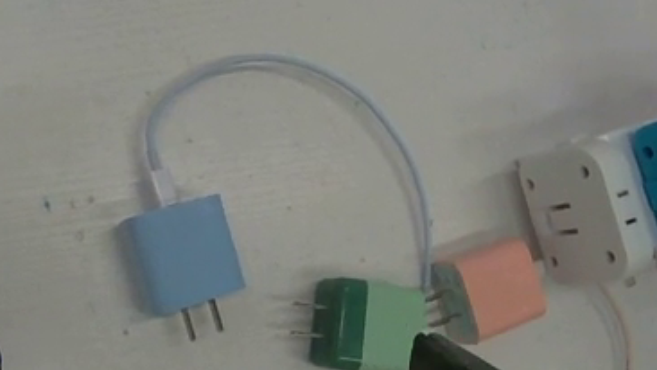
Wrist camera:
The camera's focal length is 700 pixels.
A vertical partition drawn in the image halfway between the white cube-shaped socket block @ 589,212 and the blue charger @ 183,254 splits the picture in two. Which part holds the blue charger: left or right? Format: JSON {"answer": "left"}
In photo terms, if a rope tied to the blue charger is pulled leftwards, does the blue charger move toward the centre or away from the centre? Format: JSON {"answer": "away from the centre"}
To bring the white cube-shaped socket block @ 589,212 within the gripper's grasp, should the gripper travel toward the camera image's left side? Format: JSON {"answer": "no"}
